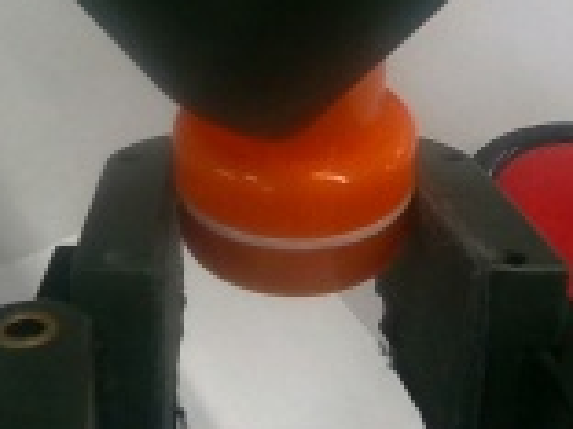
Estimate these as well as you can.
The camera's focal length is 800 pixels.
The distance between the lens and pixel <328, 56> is 7.5 cm.
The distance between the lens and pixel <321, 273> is 8.5 cm.
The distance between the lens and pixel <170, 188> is 8.7 cm.
